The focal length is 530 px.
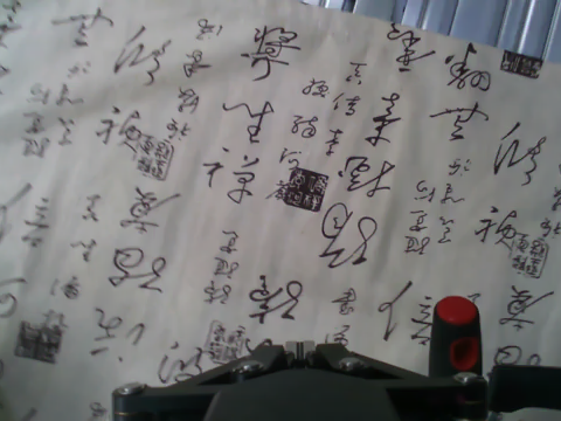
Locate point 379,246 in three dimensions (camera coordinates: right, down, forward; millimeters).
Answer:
(78, 28, 413)

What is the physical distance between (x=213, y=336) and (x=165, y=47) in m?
0.227

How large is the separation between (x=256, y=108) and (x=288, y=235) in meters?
0.104

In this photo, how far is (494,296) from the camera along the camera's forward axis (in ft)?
1.348

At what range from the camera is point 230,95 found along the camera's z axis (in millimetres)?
418

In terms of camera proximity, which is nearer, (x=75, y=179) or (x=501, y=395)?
(x=501, y=395)

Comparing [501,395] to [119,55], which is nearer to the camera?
[501,395]

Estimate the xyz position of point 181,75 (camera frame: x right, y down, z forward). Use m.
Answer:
(-0.076, -0.105, 0.413)

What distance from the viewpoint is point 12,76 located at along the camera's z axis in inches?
16.32

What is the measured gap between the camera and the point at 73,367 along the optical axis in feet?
1.363

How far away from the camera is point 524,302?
41.1cm

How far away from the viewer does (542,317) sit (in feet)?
1.348

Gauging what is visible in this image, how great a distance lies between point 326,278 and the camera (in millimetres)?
414

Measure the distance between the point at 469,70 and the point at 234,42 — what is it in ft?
0.615

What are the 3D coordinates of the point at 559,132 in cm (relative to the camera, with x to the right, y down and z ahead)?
(22.3, -6.2, 41.2)

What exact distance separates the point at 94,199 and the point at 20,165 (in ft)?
0.201

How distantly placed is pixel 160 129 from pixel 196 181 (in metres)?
0.050

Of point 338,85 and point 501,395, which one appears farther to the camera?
point 338,85

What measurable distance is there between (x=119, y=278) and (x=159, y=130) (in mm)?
119

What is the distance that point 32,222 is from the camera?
41.7 centimetres

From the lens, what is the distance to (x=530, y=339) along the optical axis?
0.411 meters
